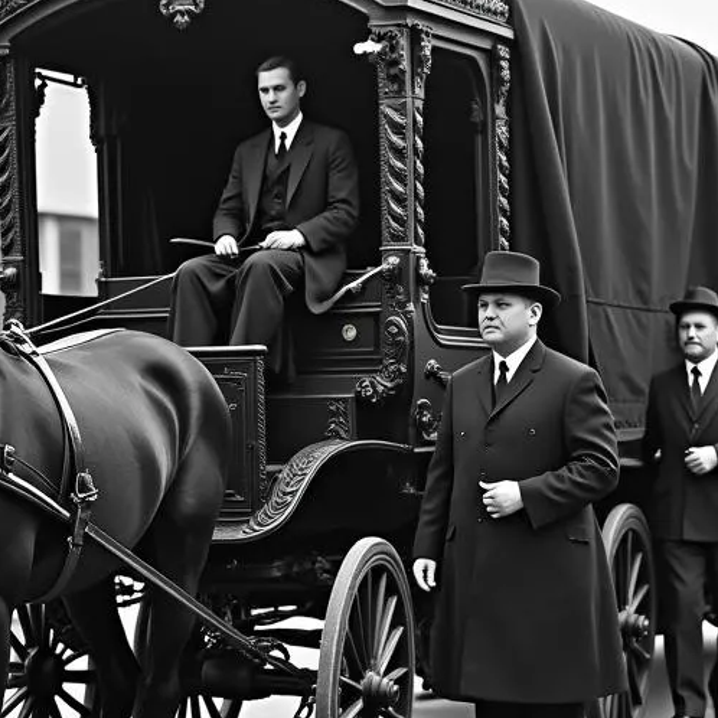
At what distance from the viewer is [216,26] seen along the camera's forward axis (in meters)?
9.02

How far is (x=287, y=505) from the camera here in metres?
7.38

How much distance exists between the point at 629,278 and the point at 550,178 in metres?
1.31

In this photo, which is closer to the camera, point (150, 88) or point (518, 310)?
point (518, 310)

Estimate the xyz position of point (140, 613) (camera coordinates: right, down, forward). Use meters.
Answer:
(-0.84, 0.98, 7.53)

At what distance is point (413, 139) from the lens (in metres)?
7.73

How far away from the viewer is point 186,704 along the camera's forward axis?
9269 millimetres

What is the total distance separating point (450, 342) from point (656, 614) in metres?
2.45

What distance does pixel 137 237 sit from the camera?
377 inches

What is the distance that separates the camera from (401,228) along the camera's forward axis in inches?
306

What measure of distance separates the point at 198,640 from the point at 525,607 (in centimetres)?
152

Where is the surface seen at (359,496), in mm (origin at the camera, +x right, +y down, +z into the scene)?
(2, 589, 8385)

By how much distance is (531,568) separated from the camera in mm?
7222

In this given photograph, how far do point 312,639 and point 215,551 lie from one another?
1.02m

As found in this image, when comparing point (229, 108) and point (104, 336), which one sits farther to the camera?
point (229, 108)

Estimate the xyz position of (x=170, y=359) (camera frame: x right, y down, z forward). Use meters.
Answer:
(-0.70, 0.00, 7.29)

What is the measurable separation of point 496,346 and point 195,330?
4.44ft

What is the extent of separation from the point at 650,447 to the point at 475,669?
2.91 m

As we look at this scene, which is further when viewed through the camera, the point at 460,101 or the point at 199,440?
the point at 460,101

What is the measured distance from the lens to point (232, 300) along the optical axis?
808cm

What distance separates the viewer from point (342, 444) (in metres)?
7.62
